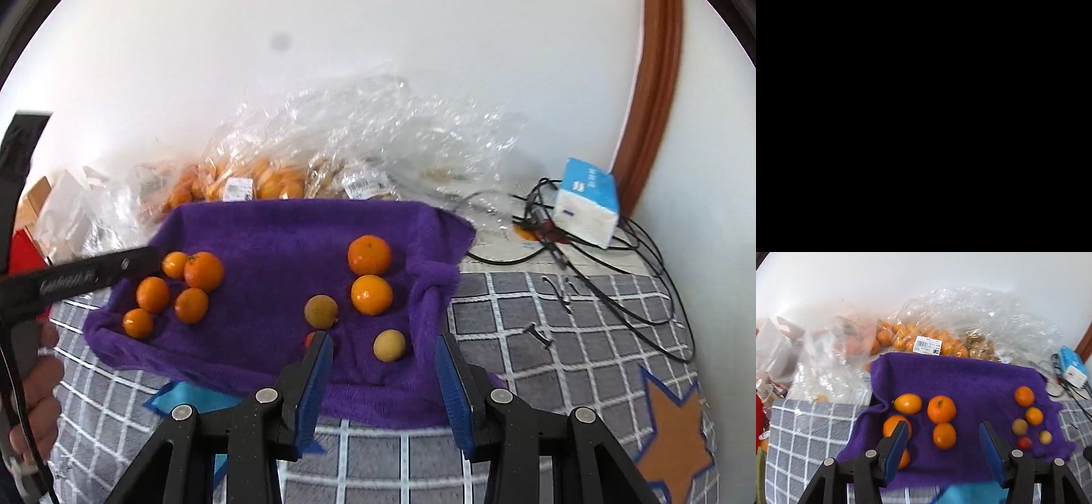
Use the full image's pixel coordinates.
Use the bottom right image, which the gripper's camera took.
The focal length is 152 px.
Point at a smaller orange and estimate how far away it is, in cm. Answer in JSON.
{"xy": [944, 435], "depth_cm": 19.1}
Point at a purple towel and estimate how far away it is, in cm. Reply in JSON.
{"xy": [966, 377], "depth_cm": 29.3}
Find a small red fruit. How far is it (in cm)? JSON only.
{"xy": [1024, 443], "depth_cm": 20.8}
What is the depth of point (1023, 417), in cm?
25.7
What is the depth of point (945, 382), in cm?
28.0
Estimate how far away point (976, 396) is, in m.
0.273
